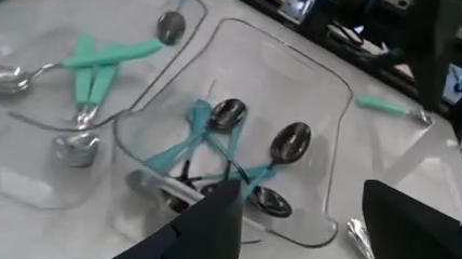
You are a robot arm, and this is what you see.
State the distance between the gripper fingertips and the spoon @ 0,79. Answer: 325 millimeters
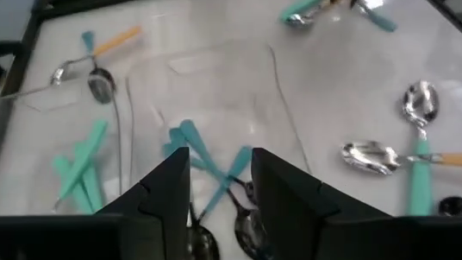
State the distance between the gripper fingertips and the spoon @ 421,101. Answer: 350 millimeters
